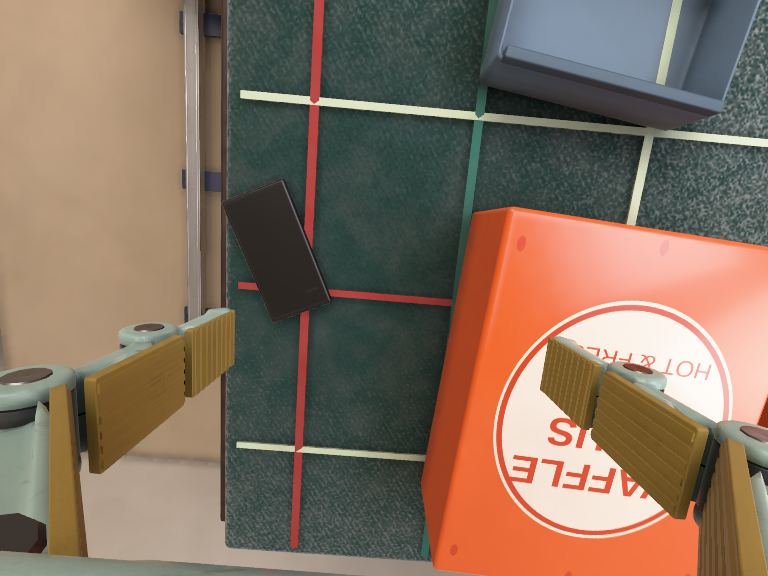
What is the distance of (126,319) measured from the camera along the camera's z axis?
3.875 feet

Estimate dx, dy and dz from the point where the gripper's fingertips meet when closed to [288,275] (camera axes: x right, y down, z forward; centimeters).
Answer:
(-11.5, -5.0, 20.5)

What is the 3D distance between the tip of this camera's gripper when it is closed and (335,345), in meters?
0.240

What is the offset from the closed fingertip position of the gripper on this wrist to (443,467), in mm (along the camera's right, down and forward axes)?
(58, 152, 161)

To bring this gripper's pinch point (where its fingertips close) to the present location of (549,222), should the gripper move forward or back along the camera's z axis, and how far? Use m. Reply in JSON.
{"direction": "forward", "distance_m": 0.085}

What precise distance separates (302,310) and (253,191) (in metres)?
0.146

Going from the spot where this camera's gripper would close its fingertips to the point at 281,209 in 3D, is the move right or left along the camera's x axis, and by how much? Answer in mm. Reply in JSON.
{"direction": "left", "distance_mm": 120}

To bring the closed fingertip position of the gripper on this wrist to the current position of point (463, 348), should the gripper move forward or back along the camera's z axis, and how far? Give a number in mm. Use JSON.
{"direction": "forward", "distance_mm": 153}

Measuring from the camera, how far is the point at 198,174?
106.0 centimetres

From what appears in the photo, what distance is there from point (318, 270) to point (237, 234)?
0.329ft

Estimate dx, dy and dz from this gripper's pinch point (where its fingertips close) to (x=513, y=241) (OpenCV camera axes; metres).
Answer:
(0.104, -0.074, 0.088)

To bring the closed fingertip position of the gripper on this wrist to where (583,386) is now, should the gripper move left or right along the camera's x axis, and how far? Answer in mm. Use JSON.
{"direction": "right", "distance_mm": 89}

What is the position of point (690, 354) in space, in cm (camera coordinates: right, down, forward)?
(27.0, 5.9, 30.3)

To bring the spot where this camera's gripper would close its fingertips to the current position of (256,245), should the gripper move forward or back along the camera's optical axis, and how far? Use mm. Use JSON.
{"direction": "forward", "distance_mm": 199}

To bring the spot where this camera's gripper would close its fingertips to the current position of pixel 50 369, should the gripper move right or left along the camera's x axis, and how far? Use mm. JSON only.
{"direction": "left", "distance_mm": 103}

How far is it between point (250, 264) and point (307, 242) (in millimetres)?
72

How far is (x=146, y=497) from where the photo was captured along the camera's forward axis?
3.599 ft

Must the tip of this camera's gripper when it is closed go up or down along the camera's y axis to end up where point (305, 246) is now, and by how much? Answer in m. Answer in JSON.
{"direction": "up", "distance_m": 0.083}

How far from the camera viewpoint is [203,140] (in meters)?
1.065

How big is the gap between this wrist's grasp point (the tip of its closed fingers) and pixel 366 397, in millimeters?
264
